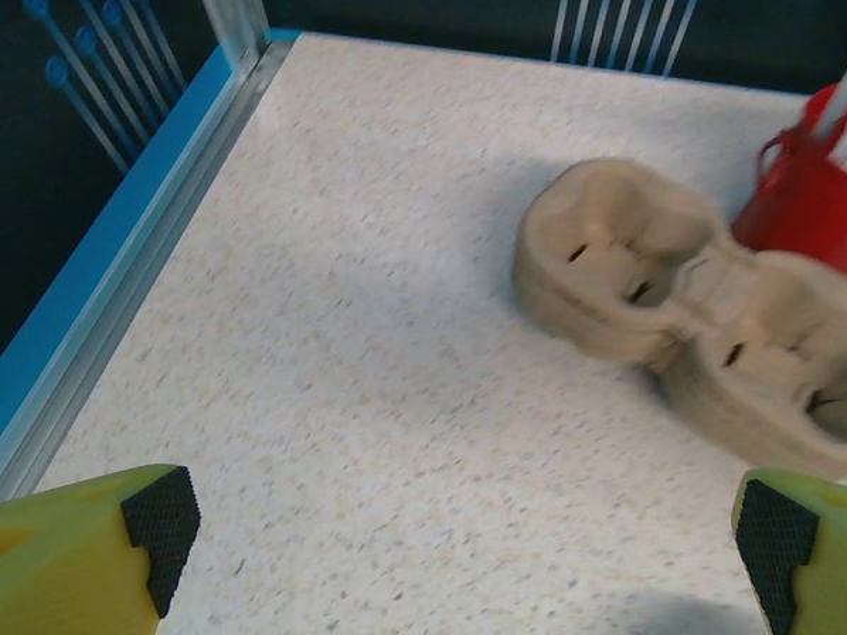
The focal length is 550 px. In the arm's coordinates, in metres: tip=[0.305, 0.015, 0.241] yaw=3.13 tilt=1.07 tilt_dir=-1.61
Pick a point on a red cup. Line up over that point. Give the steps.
Red cup: pixel (815, 203)
Going straight down, the gripper lands at: (443, 611)
Gap right in the image ~ 0.216 m
Gap up in the image ~ 0.206 m
Image right, in the arm's axes = (cos(yaw), sin(yaw)) = (cos(3.13), sin(3.13)) = (-1.000, 0.012)
Image up, in the arm's axes = (-sin(yaw), cos(yaw)) = (-0.012, -1.000)
Move = gap right * image right + gap up * image up = 0.216 * (-1.000, 0.012) + 0.206 * (-0.012, -1.000) = (-0.218, -0.203) m
Target = tip + move = (0.305, 0.015) + (-0.218, -0.203) = (0.087, -0.188) m
Distance to move = sqrt((-0.218)**2 + (-0.203)**2) = 0.298 m
Already lined up (within 0.02 m)? 0.298 >= 0.02, so no
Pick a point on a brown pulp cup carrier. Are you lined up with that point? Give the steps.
Brown pulp cup carrier: pixel (708, 311)
Going straight down, the gripper lands at: (443, 611)
Gap right in the image ~ 0.135 m
Gap up in the image ~ 0.132 m
Image right, in the arm's axes = (cos(yaw), sin(yaw)) = (cos(3.13), sin(3.13)) = (-1.000, 0.012)
Image up, in the arm's axes = (-sin(yaw), cos(yaw)) = (-0.012, -1.000)
Move = gap right * image right + gap up * image up = 0.135 * (-1.000, 0.012) + 0.132 * (-0.012, -1.000) = (-0.137, -0.130) m
Target = tip + move = (0.305, 0.015) + (-0.137, -0.130) = (0.168, -0.115) m
Distance to move = sqrt((-0.137)**2 + (-0.130)**2) = 0.189 m
Lined up (within 0.02 m)? 0.189 >= 0.02, so no
